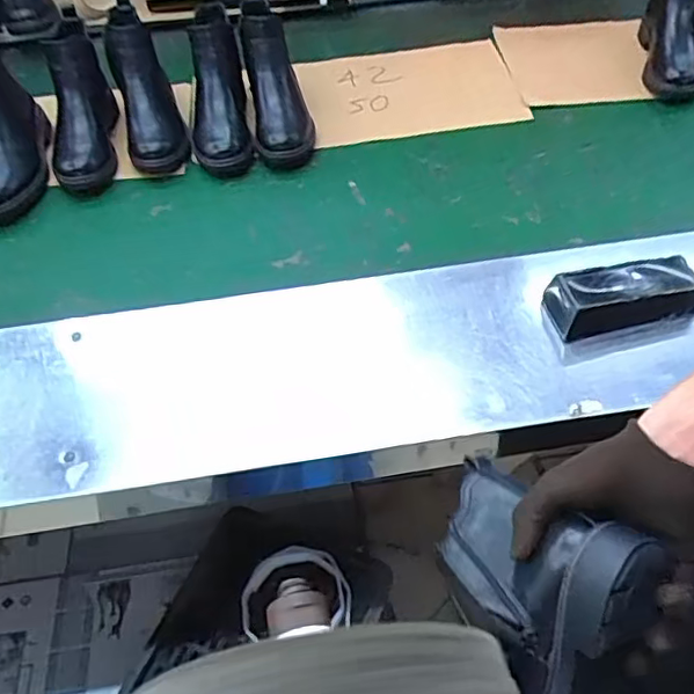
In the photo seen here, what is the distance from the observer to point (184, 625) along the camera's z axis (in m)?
1.073

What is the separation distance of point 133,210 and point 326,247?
0.269 m

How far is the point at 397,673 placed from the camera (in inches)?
13.73

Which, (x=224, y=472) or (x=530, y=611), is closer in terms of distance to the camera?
(x=530, y=611)

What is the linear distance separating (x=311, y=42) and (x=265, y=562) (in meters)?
0.939

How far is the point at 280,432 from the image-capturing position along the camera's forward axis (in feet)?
2.141

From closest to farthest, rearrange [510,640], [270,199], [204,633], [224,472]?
[510,640], [224,472], [270,199], [204,633]

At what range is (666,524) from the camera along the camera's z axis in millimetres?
431

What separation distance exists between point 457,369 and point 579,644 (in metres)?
0.321

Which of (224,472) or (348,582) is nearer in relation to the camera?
(224,472)

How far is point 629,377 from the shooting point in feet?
2.199

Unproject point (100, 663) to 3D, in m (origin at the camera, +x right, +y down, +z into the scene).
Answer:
(-0.452, 0.580, 1.216)

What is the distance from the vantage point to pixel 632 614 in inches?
16.45

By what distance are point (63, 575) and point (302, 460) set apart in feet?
3.036

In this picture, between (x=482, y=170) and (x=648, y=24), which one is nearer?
(x=482, y=170)

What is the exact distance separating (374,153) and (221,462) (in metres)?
0.540

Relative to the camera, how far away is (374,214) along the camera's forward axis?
0.885 meters

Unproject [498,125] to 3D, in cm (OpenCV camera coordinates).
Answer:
(22.7, -33.1, 98.8)

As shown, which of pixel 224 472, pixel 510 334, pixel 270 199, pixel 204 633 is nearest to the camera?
pixel 224 472

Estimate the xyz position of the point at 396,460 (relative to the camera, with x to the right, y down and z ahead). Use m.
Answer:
(0.049, 0.111, 0.646)

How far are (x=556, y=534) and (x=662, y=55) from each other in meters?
0.864

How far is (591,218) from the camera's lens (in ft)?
2.793

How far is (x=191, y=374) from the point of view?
699mm
